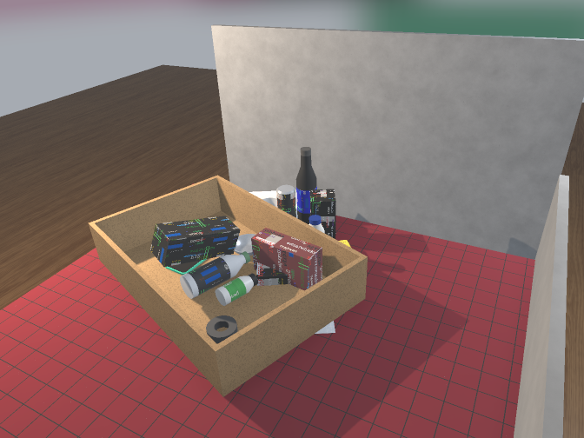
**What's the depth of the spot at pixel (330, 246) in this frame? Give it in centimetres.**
It's 108.0 centimeters away.

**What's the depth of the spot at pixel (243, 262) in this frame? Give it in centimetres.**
It's 115.9 centimeters away.

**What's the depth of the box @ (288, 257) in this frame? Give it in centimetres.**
It's 107.8 centimeters away.

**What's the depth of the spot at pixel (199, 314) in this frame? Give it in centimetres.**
It's 104.3 centimeters away.

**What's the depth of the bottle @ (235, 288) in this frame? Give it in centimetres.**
It's 105.8 centimeters away.

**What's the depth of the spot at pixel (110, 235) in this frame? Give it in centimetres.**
It's 122.6 centimeters away.

